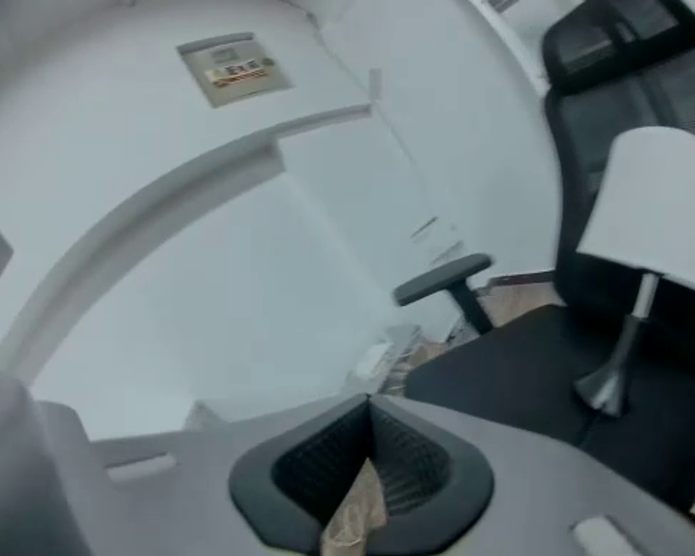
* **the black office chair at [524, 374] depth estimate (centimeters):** 29
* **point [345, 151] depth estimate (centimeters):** 104
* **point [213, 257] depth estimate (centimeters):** 82
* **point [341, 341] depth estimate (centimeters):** 100
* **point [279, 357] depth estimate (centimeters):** 88
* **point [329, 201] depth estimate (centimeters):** 102
